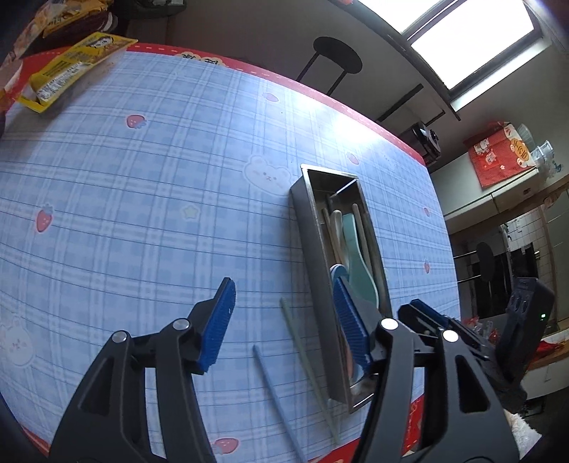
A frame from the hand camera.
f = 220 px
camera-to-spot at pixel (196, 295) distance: 181 mm.
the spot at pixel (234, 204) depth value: 230 mm.
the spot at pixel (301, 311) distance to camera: 225 mm.
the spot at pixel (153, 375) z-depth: 134 mm.
